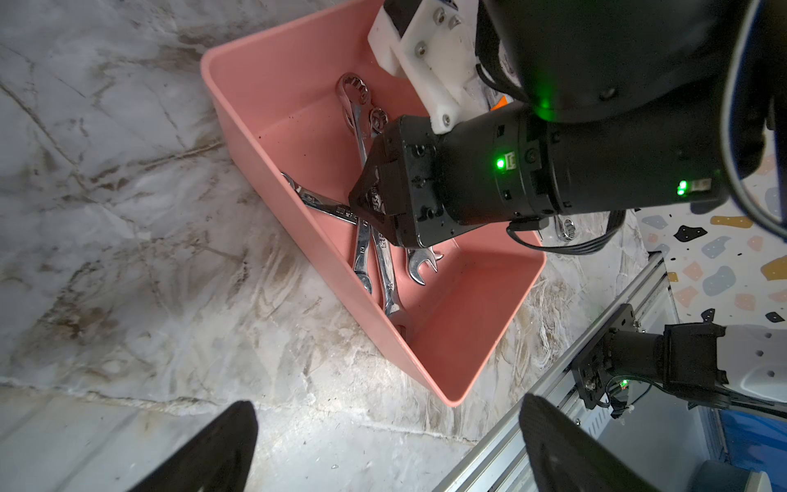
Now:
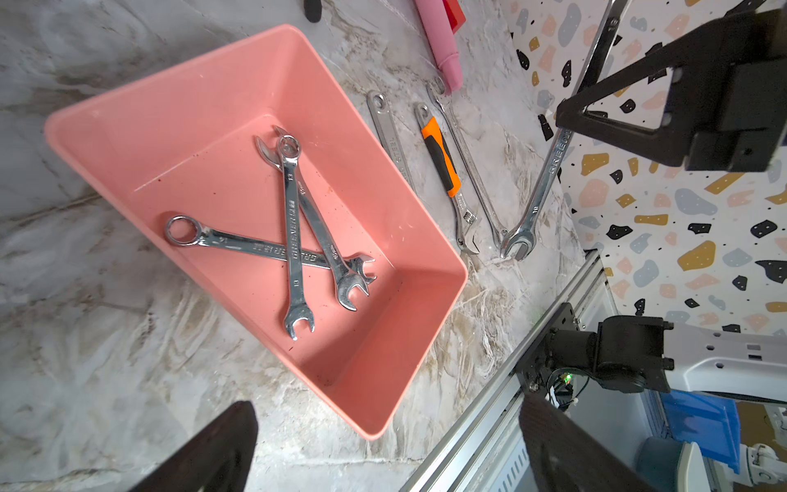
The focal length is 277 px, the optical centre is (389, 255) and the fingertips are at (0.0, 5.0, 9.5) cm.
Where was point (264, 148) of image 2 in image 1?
[352, 116]
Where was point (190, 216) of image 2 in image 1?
[286, 173]
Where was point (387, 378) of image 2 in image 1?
[454, 352]
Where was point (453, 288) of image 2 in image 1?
[528, 271]
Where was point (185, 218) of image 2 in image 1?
[283, 174]
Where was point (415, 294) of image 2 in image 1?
[481, 276]
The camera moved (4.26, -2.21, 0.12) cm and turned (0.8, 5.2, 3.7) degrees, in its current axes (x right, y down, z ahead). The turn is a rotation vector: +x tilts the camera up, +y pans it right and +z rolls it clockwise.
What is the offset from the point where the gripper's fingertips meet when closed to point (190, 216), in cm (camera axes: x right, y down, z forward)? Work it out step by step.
In image 1: (286, 173)
Lens distortion: small
Without the rotation = (286, 173) rotated by (-0.8, -5.2, -3.7) degrees = (252, 182)
Shift in x = 252 - 190 = 62 px
Pixels from centre = 252 - 389 = -137 px
Depth = (focal length * move right - pixels from centre * move ahead) / shift = (277 * 4.26 - (-137) * 0.12) / 62 = (1180.02 - (-16.44)) / 62 = 1196.46 / 62 = 19.3 cm
Right of the camera = (x - centre x) * depth / focal length = (190 - 389) * 19.3 / 277 = -13.9 cm
Down from the camera = (y - centre y) * depth / focal length = (216 - 255) * 19.3 / 277 = -2.7 cm
Offset = (right, down, depth) - fingertips = (-13.9, -2.7, 19.3) - (0.0, 5.0, 9.5) = (-13.9, -7.7, 9.8) cm
Between the fingers? no
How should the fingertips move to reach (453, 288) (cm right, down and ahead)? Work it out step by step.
In image 1: (528, 271)
Lens distortion: small
Without the rotation = (528, 271) rotated by (-0.8, -5.2, -3.7) degrees = (499, 266)
Shift in x = 499 - 453 = 46 px
Pixels from centre = 499 - 389 = 110 px
Depth = (focal length * move right - pixels from centre * move ahead) / shift = (277 * 4.26 - 110 * 0.12) / 46 = (1180.02 - 13.2) / 46 = 1166.82 / 46 = 25.4 cm
Right of the camera ~ 5.8 cm
Down from the camera ~ 2.8 cm
Offset = (right, down, depth) - fingertips = (5.8, 2.8, 25.4) - (0.0, 5.0, 9.5) = (5.8, -2.2, 15.9) cm
Between the fingers? no
